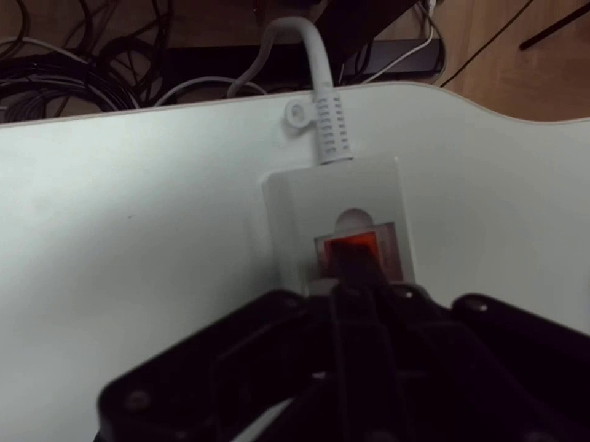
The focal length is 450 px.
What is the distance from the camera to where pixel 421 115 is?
0.219 meters

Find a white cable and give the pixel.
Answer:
(330, 129)

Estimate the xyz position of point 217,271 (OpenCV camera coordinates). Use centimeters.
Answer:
(-3.4, 2.2, 19.7)

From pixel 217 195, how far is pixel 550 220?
173 mm

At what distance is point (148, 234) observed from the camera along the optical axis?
0.189 m

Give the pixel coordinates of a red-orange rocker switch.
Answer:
(369, 239)

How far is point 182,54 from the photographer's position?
854 mm

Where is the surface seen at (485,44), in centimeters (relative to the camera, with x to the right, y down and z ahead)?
(43.8, -40.9, 107.0)

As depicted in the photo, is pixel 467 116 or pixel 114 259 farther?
pixel 467 116

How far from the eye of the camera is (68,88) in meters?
0.818

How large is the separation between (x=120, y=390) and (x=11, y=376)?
0.414 feet

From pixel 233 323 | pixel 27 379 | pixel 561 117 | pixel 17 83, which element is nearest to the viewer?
pixel 233 323

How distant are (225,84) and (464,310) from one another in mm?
838

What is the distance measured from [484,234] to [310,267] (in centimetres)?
10.0

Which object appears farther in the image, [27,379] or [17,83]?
[17,83]

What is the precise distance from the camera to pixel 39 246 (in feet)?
0.583

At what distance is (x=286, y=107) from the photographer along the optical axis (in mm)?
201

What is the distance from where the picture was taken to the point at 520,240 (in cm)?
23.7

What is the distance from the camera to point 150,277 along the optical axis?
0.622 ft
